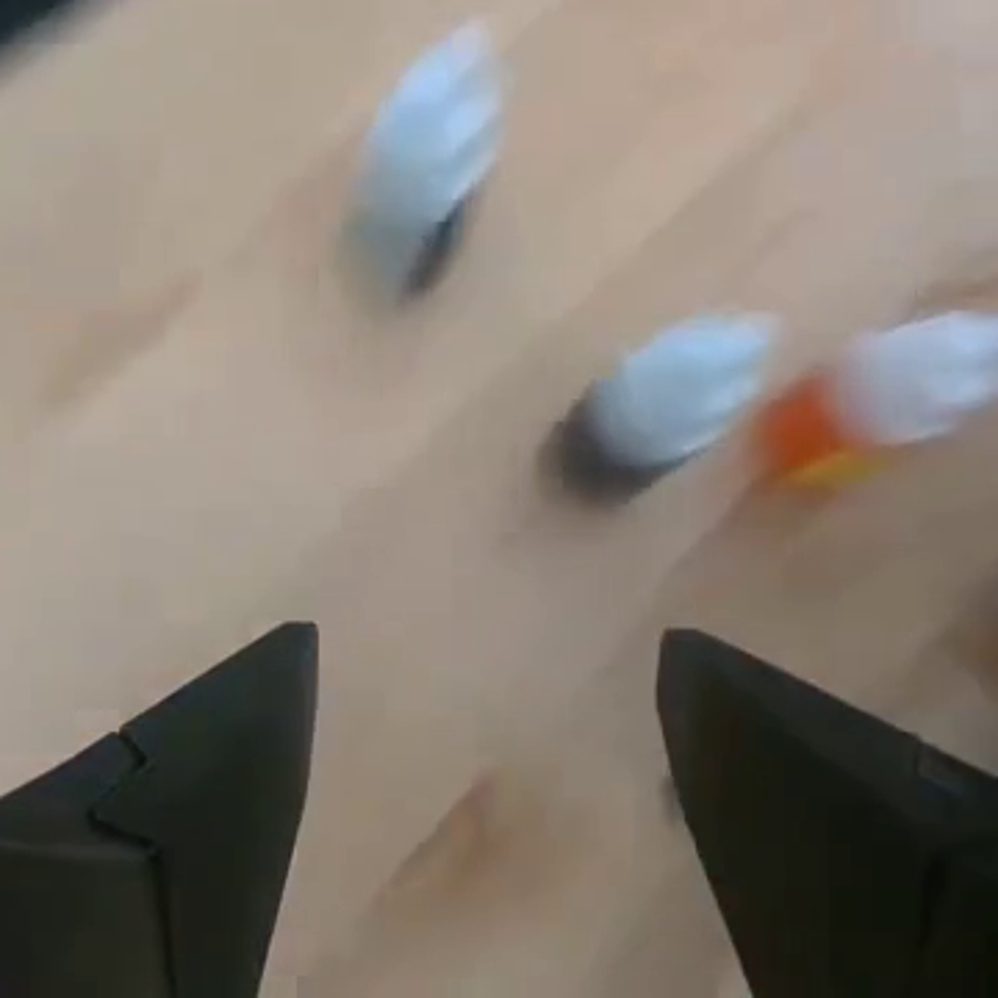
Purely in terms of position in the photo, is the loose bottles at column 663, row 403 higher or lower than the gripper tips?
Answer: In the photo, the loose bottles at column 663, row 403 appears higher than the gripper tips.
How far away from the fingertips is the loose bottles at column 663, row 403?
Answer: I'd put it at 4.1 cm.
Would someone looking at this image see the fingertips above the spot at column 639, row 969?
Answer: Yes.
